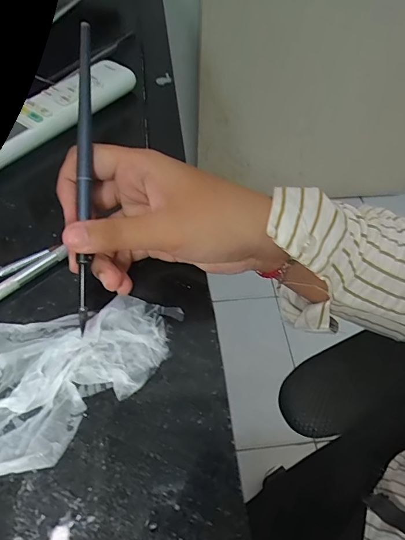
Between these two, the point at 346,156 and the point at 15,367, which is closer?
the point at 15,367

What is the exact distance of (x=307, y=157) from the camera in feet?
4.070

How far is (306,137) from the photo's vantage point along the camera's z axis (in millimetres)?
1102

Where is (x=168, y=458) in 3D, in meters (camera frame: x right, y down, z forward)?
(-0.016, 0.090, 0.185)

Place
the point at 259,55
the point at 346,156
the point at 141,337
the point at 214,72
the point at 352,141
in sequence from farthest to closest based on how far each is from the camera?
the point at 346,156 → the point at 352,141 → the point at 214,72 → the point at 259,55 → the point at 141,337

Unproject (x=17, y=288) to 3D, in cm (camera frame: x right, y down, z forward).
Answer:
(-11.0, 1.1, 23.2)

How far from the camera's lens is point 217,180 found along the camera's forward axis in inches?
8.69

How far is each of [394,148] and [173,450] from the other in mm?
1243

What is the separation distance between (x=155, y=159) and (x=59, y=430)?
0.146m

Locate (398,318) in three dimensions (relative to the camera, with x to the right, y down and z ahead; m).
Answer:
(0.143, 0.036, 0.283)

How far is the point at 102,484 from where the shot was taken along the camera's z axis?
0.178m

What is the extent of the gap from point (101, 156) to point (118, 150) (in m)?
0.010

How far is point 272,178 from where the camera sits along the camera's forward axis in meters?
1.314

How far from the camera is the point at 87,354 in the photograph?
0.695 ft

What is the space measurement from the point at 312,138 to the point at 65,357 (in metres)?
1.048

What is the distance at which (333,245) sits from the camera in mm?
235

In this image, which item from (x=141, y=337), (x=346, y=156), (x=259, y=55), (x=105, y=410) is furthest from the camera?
(x=346, y=156)

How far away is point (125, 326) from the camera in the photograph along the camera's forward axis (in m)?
0.223

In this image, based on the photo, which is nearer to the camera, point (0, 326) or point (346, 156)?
point (0, 326)

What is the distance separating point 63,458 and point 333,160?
1229 mm

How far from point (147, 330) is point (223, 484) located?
3.45 inches

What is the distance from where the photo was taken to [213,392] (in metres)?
0.203

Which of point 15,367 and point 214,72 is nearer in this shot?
point 15,367
